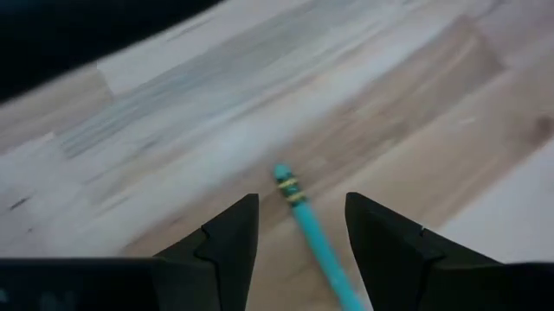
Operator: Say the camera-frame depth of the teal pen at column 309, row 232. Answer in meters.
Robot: around 0.125 meters
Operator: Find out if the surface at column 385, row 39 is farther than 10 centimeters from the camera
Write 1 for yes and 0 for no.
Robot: 1
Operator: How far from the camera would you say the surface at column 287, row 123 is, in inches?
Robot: around 5.2 inches
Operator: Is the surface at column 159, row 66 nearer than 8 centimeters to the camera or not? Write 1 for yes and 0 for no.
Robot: 0
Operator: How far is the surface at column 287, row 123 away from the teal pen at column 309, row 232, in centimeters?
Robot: around 5.1 centimeters
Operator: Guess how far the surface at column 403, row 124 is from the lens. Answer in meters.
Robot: around 0.139 meters
